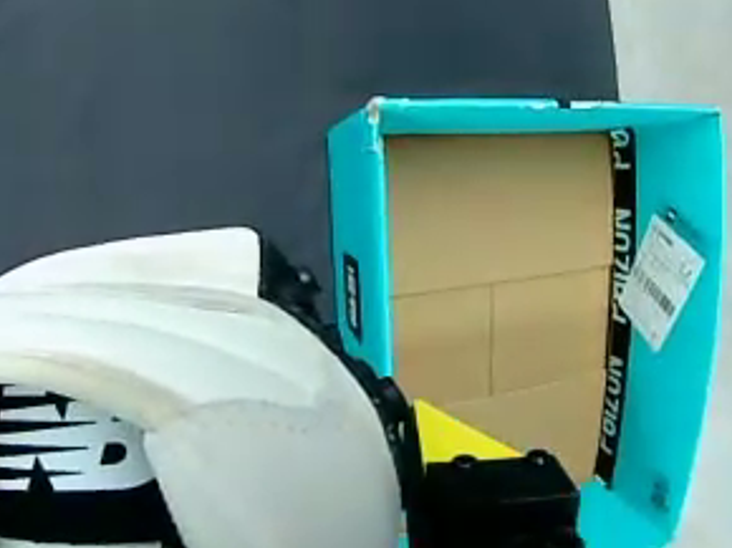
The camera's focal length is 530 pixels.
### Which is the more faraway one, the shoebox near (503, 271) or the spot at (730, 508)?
the spot at (730, 508)

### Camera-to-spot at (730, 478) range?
about 180.0 cm

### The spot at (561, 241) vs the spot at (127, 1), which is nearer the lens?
the spot at (127, 1)

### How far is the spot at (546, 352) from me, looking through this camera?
about 50.5 cm

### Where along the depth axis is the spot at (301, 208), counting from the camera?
about 43.1 cm

